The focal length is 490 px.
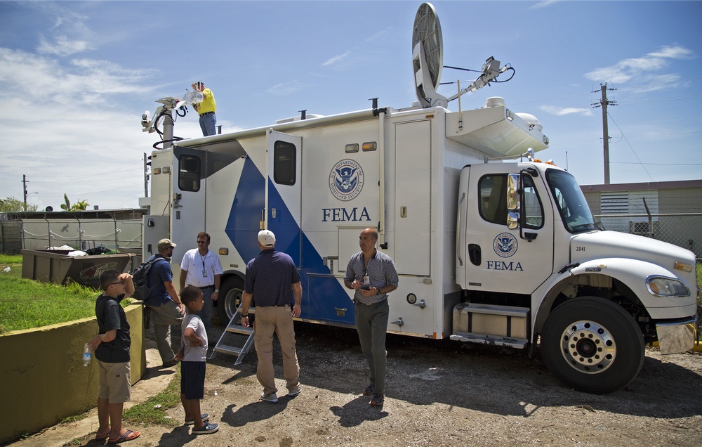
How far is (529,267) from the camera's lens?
5898 millimetres

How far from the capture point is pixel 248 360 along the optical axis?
263 inches

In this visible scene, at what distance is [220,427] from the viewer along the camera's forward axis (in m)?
4.50

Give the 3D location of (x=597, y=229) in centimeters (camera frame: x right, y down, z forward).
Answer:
(316, 8, 632)

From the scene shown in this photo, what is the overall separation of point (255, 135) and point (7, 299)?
398 centimetres

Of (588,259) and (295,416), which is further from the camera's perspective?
(588,259)

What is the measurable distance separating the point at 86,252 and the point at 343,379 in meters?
7.10

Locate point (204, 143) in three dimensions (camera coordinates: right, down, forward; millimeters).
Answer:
(-2509, -1366, 8430)

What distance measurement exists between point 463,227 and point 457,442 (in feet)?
9.34

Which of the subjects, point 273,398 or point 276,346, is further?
point 276,346

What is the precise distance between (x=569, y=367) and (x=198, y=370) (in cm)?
389

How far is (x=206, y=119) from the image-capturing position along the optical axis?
925 centimetres

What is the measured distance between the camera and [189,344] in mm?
4328

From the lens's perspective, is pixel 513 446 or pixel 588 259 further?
pixel 588 259

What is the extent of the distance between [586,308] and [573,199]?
5.09 ft

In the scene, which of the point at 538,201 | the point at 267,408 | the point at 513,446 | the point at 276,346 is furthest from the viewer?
the point at 276,346

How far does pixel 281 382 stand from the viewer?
5.76m

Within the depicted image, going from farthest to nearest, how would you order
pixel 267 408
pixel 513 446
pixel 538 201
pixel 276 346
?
pixel 276 346 > pixel 538 201 > pixel 267 408 > pixel 513 446

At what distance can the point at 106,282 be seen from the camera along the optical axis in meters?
4.10

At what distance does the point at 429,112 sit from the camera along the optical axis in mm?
6285

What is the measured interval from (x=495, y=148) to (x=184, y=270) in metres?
4.89

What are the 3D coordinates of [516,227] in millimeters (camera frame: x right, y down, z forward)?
(1965, 46, 5844)

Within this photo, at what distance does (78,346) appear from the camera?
4.66 meters
